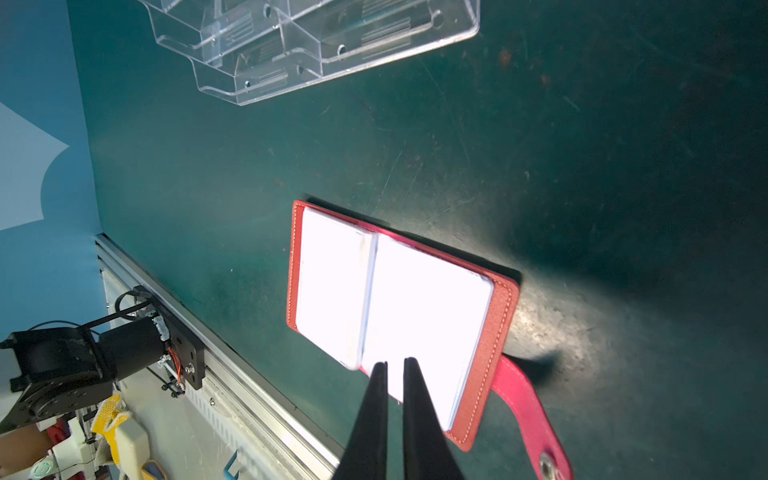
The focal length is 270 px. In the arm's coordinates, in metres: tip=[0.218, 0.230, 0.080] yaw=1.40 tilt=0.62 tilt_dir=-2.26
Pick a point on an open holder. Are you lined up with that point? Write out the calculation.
Open holder: pixel (494, 332)
Going straight down, the gripper lands at: (446, 309)
Gap right in the picture ≈ 0.025 m
Gap up in the picture ≈ -0.006 m
Picture right, in the arm's axes = (cos(yaw), sin(yaw)) = (cos(1.40), sin(1.40)) = (0.170, 0.985)
Picture up, in the arm's axes = (-sin(yaw), cos(yaw)) = (-0.985, 0.170)
Move = gap right × picture right + gap up × picture up = 0.025 × (0.170, 0.985) + (-0.006) × (-0.985, 0.170) = (0.010, 0.024) m
New position = tip + move = (0.218, 0.230) + (0.010, 0.024) = (0.228, 0.254) m
Length of the move = √(0.010² + 0.024²) = 0.026 m
Lined up (within 0.02 m)? 0.026 ≥ 0.02, so no
